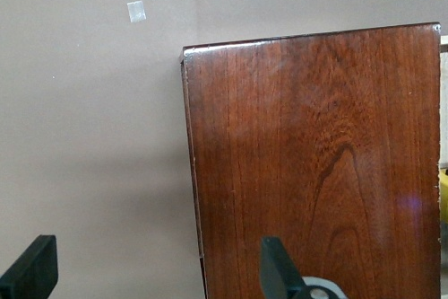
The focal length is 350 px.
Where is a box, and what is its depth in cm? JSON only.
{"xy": [316, 170], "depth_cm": 35.5}
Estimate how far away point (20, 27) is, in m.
0.533
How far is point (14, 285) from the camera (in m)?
0.118
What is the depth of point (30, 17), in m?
0.531
